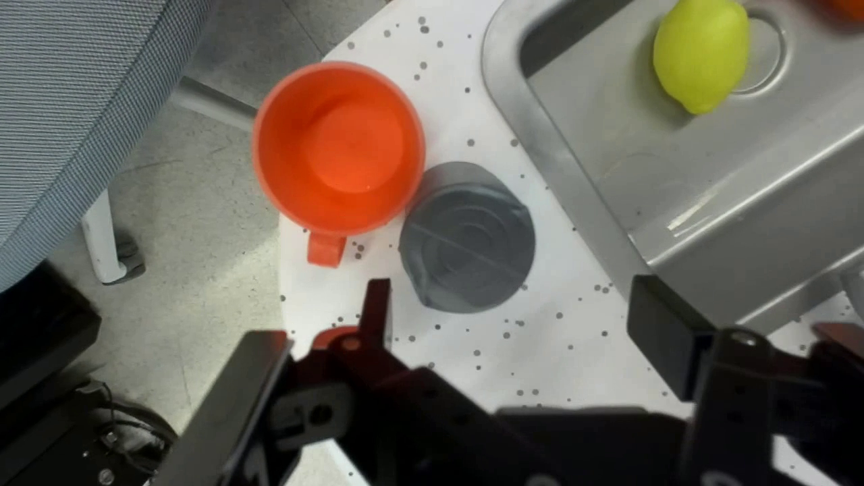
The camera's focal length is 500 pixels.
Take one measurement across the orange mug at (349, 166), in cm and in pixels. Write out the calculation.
Actual size ≈ 5.8 cm
Edge pixels: (290, 75), (386, 223)
Size in the image = √((386 − 290)² + (223 − 75)²) = 176 px
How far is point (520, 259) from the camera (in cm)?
18.6
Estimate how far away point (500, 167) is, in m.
0.21
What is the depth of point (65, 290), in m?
0.79
